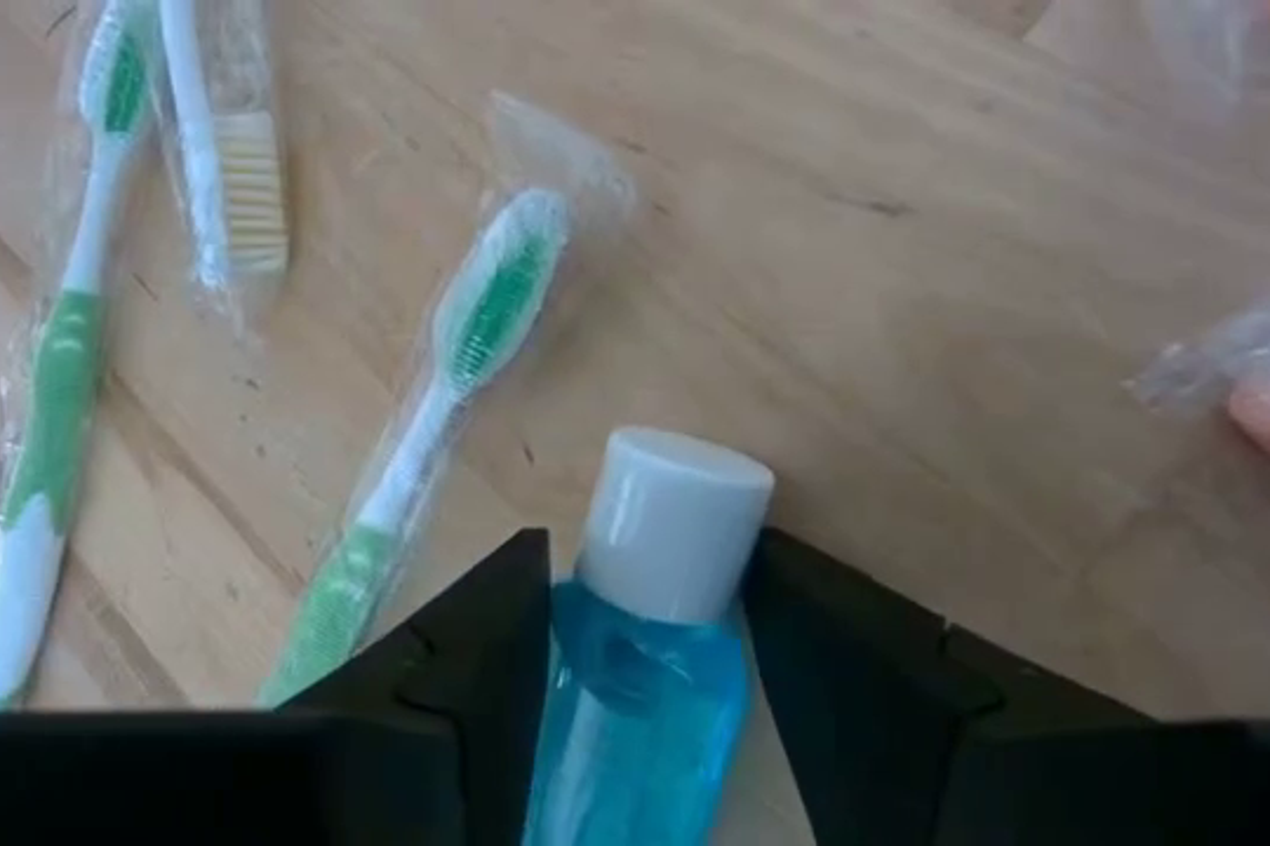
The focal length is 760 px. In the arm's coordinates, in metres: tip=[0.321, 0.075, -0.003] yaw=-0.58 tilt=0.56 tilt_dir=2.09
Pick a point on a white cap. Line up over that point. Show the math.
White cap: at (676, 527)
Going straight down, the gripper lands at: (649, 556)
Gap right in the picture ≈ 0.011 m
Gap up in the picture ≈ 0.009 m
Picture right, in the arm's axes = (cos(yaw), sin(yaw)) = (cos(-0.58), sin(-0.58)) = (0.836, -0.548)
Picture up, in the arm's axes = (-sin(yaw), cos(yaw)) = (0.548, 0.836)
Move = gap right × picture right + gap up × picture up = 0.011 × (0.836, -0.548) + 0.009 × (0.548, 0.836) = (0.014, 0.001) m
Target = tip + move = (0.321, 0.075) + (0.014, 0.001) = (0.335, 0.076) m
Length of the move = √(0.014² + 0.001²) = 0.014 m
Already lined up (within 0.02 m)? 0.014 < 0.02, so yes
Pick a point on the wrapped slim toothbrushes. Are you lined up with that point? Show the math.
Wrapped slim toothbrushes: at (408, 459)
Going straight down, the gripper lands at: (649, 556)
Gap right in the picture ≈ -0.046 m
Gap up in the picture ≈ 0.010 m
Picture right, in the arm's axes = (cos(yaw), sin(yaw)) = (cos(-0.58), sin(-0.58)) = (0.836, -0.548)
Picture up, in the arm's axes = (-sin(yaw), cos(yaw)) = (0.548, 0.836)
Move = gap right × picture right + gap up × picture up = -0.046 × (0.836, -0.548) + 0.010 × (0.548, 0.836) = (-0.033, 0.034) m
Target = tip + move = (0.321, 0.075) + (-0.033, 0.034) = (0.288, 0.109) m
Length of the move = √((-0.033)² + 0.034²) = 0.047 m
Lined up (within 0.02 m)? 0.047 ≥ 0.02, so no
